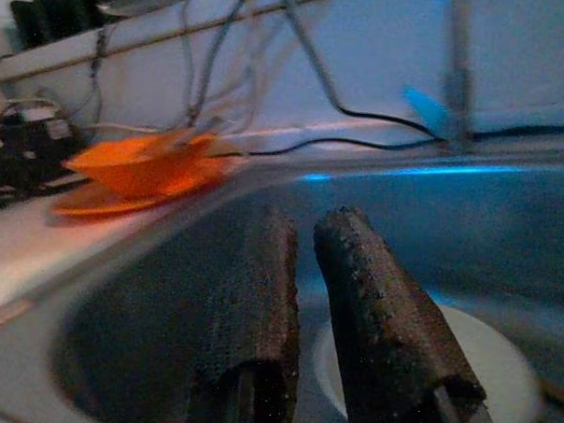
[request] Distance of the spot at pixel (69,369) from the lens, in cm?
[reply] 21.6 cm
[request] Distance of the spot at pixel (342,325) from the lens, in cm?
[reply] 7.5 cm
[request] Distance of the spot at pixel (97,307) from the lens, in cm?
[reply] 26.5 cm
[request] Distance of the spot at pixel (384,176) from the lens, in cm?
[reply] 41.5 cm
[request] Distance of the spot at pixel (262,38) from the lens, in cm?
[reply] 49.5 cm
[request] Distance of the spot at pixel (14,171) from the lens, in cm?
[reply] 65.5 cm
